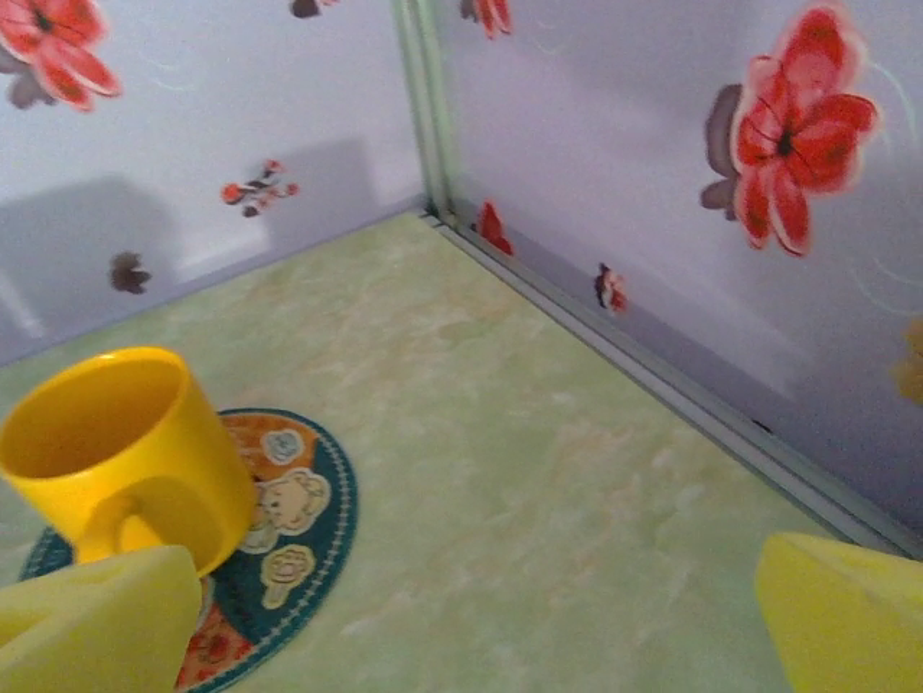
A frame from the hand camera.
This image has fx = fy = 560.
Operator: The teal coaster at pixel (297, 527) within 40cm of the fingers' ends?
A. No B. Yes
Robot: B. Yes
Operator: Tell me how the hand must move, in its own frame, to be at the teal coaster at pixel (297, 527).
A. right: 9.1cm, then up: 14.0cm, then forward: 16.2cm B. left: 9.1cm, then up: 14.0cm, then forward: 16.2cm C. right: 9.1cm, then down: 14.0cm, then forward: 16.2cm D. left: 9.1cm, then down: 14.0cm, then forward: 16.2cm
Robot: D. left: 9.1cm, then down: 14.0cm, then forward: 16.2cm
